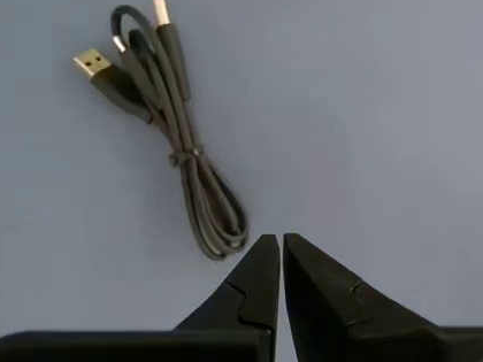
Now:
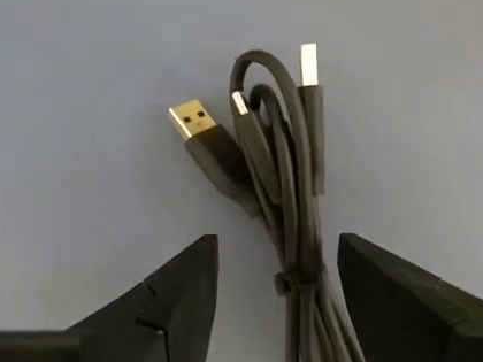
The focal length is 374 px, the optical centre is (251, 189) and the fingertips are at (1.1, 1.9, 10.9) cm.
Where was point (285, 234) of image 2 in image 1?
[170, 127]
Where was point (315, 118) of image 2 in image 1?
[172, 47]
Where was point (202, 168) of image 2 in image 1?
[107, 95]
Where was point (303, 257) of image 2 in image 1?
[184, 141]
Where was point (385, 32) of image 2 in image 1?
out of view
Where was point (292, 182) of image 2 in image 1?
[165, 91]
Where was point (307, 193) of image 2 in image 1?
[177, 97]
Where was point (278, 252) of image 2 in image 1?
[169, 141]
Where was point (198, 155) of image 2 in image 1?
[101, 87]
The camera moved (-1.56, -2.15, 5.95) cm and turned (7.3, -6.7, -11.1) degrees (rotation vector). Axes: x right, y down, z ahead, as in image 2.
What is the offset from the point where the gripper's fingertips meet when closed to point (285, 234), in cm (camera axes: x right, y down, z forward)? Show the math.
In image 1: (170, 127)
Lens distortion: small
With the camera's turn undone = (170, 127) rotated by (-7.3, 6.7, 11.1) degrees = (224, 166)
Disparity in y = 166 - 234 = -68 px
Pixels from centre = 166 - 189 = -23 px
Depth = (focal length · move down - pixels from centre · move ahead) / disparity = (374 · (-2.15) - (-23) · 5.95) / (-68) = (-804.1 - (-136.85)) / (-68) = -667.25 / (-68) = 9.8 cm
Right of the camera = (x - centre x) · depth / focal length = (285 - 251) · 9.8 / 374 = 0.9 cm
Down from the camera = (y - centre y) · depth / focal length = (234 - 189) · 9.8 / 374 = 1.2 cm
From the fingertips = (right, down, depth) - fingertips = (0.9, 1.2, 9.8) - (1.1, 1.9, 10.9) = (-0.2, -0.7, -1.1) cm
If I closed now, would that point be between the fingertips? maybe
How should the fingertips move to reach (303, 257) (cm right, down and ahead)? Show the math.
In image 1: (184, 141)
Lens distortion: small
With the camera's turn undone = (184, 141) rotated by (-7.3, 6.7, 11.1) degrees = (234, 181)
Disparity in y = 181 - 257 = -76 px
Pixels from centre = 181 - 189 = -8 px
Depth = (focal length · move down - pixels from centre · move ahead) / disparity = (374 · (-2.15) - (-8) · 5.95) / (-76) = (-804.1 - (-47.6)) / (-76) = -756.5 / (-76) = 10.0 cm
Right of the camera = (x - centre x) · depth / focal length = (303 - 251) · 10.0 / 374 = 1.4 cm
Down from the camera = (y - centre y) · depth / focal length = (257 - 189) · 10.0 / 374 = 1.8 cm
From the fingertips = (right, down, depth) - fingertips = (1.4, 1.8, 10.0) - (1.1, 1.9, 10.9) = (0.3, -0.1, -0.9) cm
If I closed now, would that point be between the fingertips? yes
